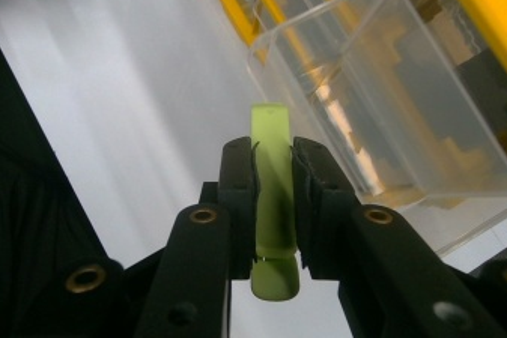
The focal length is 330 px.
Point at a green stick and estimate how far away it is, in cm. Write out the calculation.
Position in the image: (271, 149)
Edges: (274, 104), (274, 301)
Span in the image = 301 - 104 = 197 px
Physical span ≈ 6.5 cm
Distance = focal length × physical span / span in the image = 330 × 6.5 / 197 = 10.9 cm
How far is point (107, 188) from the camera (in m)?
0.41
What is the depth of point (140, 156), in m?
0.42
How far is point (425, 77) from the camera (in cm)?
17.1
